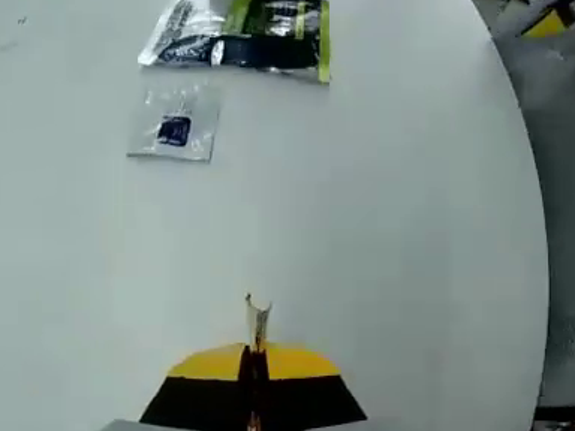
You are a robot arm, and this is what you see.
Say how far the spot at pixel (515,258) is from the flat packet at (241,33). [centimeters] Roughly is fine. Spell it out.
Thirty-one centimetres
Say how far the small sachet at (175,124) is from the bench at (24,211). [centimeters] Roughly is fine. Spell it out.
Fourteen centimetres
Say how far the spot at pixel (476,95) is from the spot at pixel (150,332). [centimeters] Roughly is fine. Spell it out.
Thirty-five centimetres
